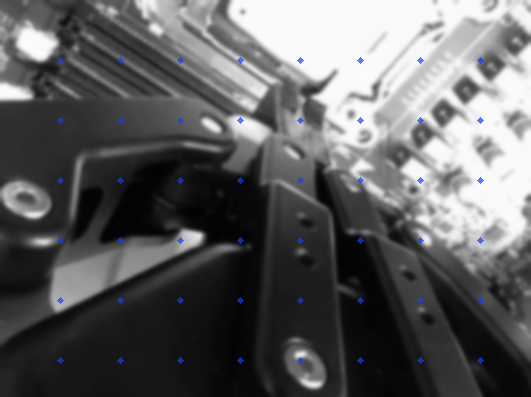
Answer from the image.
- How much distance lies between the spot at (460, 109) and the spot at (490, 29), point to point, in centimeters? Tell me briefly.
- Straight line: 2.7cm.
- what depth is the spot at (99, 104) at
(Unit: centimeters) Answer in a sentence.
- The spot at (99, 104) sits about 10.3cm away.
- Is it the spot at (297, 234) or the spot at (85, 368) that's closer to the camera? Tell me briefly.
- Closer: the spot at (85, 368)
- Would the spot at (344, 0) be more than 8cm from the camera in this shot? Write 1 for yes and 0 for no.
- 1
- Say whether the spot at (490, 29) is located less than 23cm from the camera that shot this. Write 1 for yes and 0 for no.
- 1
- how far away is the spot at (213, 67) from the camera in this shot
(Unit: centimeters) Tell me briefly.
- Close to 17.2cm.
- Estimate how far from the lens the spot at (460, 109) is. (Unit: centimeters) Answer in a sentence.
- It's roughly 18.4cm from the lens.
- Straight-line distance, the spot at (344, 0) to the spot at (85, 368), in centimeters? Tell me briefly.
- 13.1cm
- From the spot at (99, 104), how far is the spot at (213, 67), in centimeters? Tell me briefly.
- Just about 7.5cm.
